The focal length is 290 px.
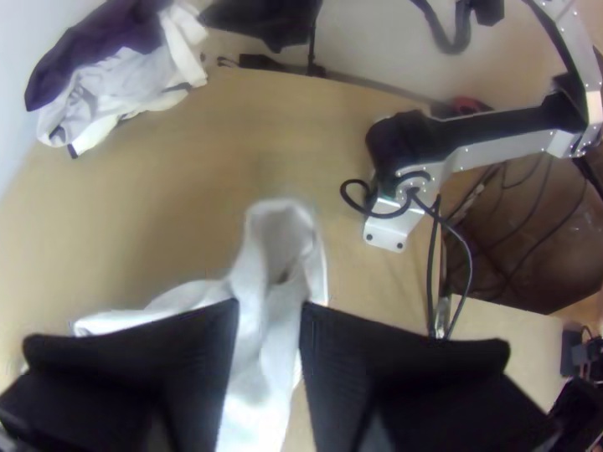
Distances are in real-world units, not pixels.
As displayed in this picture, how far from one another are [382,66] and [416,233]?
129.7 cm

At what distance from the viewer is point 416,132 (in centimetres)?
24.1

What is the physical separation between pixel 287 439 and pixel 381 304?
0.18 m

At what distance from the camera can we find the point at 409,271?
326 millimetres

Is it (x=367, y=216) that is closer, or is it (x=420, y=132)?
(x=420, y=132)

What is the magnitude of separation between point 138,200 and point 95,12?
0.31 metres

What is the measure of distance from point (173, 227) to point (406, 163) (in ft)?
0.89

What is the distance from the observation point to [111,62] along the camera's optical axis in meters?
0.29

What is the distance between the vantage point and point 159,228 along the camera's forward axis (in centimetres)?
32.8

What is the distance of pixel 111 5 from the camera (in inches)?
10.05

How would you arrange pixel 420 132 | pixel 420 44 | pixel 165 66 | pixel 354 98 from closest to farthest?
pixel 420 132 → pixel 165 66 → pixel 354 98 → pixel 420 44

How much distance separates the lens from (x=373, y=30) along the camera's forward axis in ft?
3.67

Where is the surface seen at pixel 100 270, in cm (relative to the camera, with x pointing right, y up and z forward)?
(-24.8, -5.6, 29.4)

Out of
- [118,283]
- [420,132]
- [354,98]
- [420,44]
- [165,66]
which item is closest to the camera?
[420,132]

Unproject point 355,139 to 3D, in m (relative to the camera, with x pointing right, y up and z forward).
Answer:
(0.084, 0.131, 0.420)

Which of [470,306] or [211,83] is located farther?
[211,83]

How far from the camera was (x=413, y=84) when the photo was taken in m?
1.32

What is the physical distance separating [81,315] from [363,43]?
1.51 m

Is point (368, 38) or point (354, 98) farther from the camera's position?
point (368, 38)

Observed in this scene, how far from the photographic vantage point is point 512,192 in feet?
2.02

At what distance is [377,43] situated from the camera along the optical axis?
46.51 inches

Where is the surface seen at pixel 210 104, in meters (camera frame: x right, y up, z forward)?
(-0.149, 0.209, 0.442)

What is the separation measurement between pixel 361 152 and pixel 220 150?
0.668 ft
